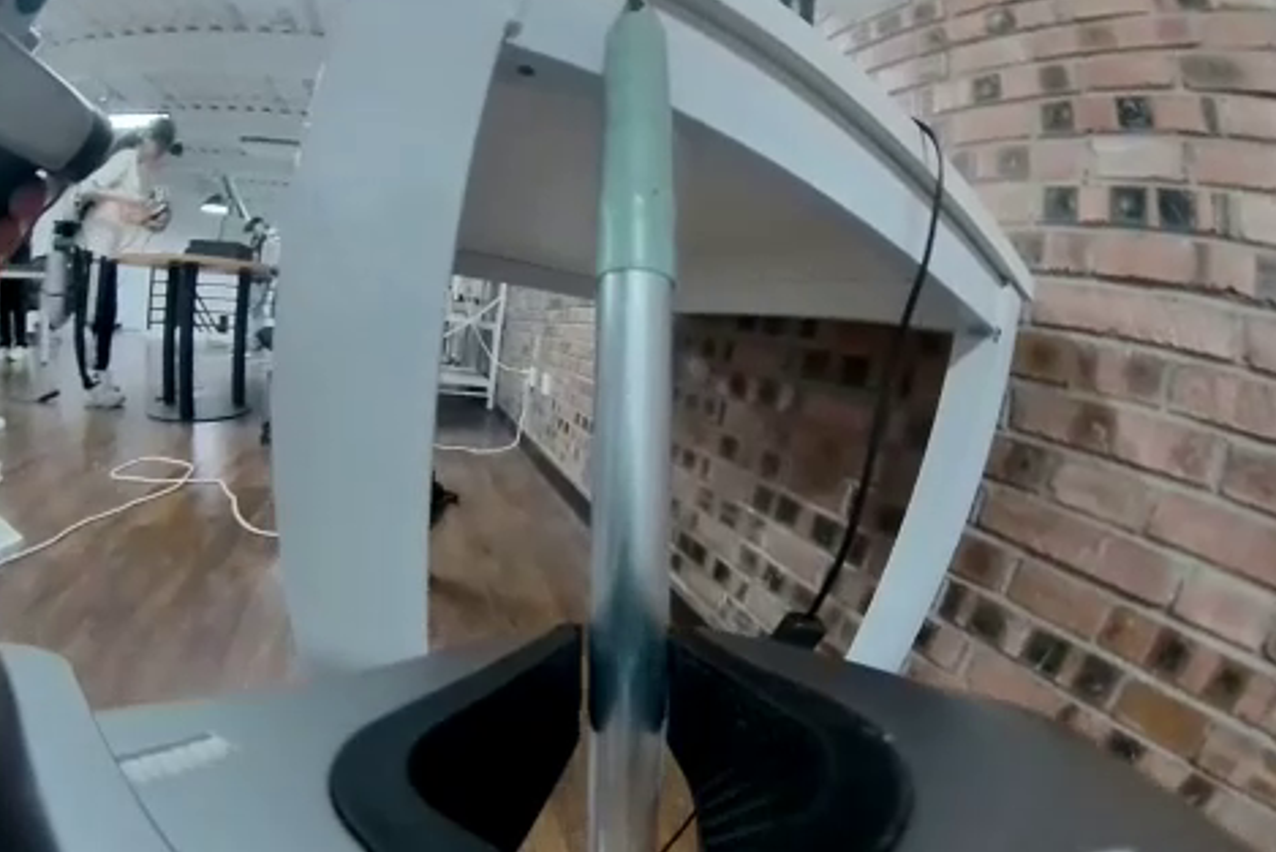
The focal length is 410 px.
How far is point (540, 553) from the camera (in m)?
1.101
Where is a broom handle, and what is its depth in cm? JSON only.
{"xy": [624, 371], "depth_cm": 9.4}
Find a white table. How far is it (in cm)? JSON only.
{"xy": [393, 289], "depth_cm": 10.6}
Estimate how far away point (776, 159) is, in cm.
15.2
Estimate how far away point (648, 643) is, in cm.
9.4
